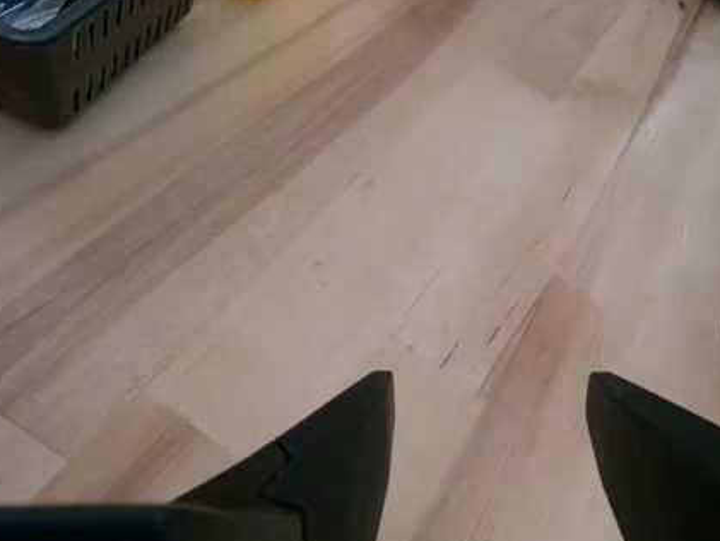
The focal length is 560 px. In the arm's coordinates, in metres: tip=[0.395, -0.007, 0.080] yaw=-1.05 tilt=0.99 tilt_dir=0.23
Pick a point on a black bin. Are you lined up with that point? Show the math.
Black bin: pixel (38, 71)
Where the gripper would land if it went straight down: (375, 500)
Error right in the picture ~ -0.120 m
Error up in the picture ~ 0.099 m
Picture right, in the arm's axes = (cos(yaw), sin(yaw)) = (cos(-1.05), sin(-1.05)) = (0.498, -0.867)
Picture up, in the arm's axes = (-sin(yaw), cos(yaw)) = (0.867, 0.498)
Move = error right * picture right + error up * picture up = -0.120 * (0.498, -0.867) + 0.099 * (0.867, 0.498) = (0.026, 0.153) m
Target = tip + move = (0.395, -0.007) + (0.026, 0.153) = (0.421, 0.146) m
Distance to move = sqrt(0.026**2 + 0.153**2) = 0.155 m
Lined up (within 0.02 m)? 0.155 >= 0.02, so no
